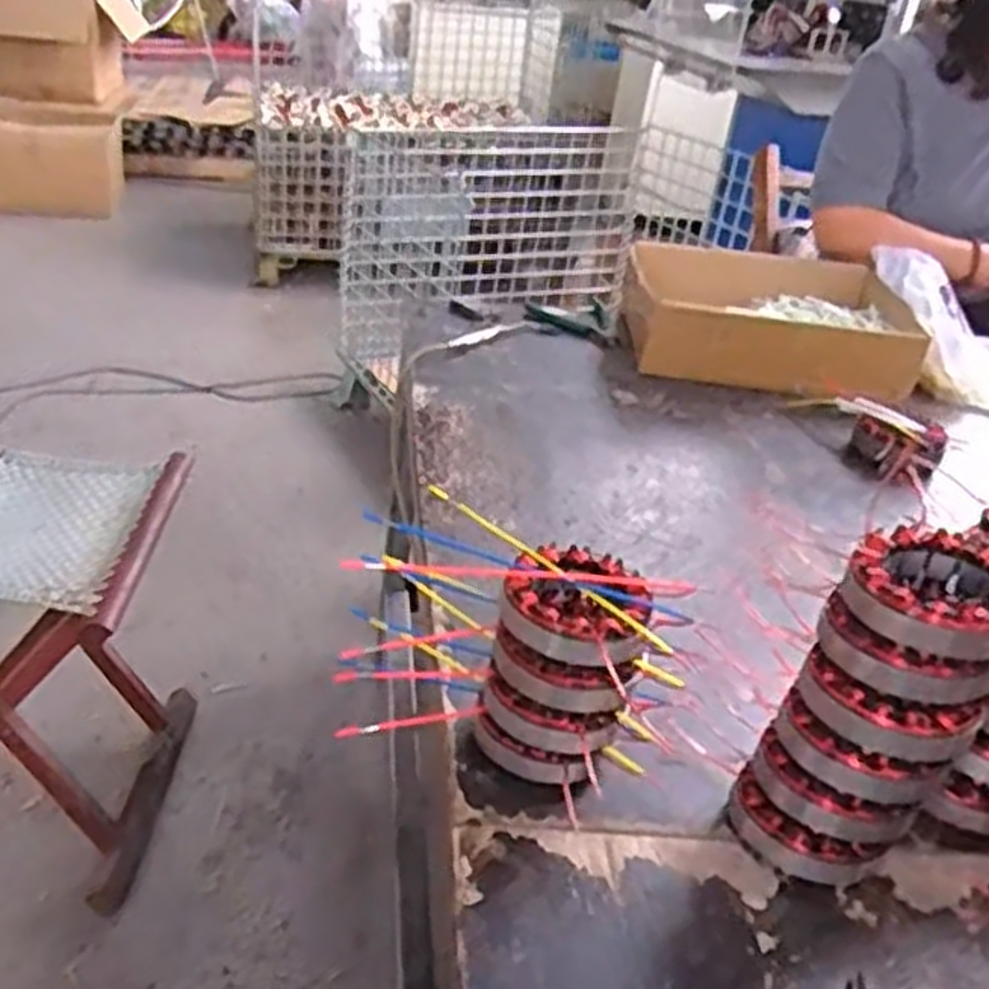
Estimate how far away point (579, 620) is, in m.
0.578
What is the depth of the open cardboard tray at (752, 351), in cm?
128.2
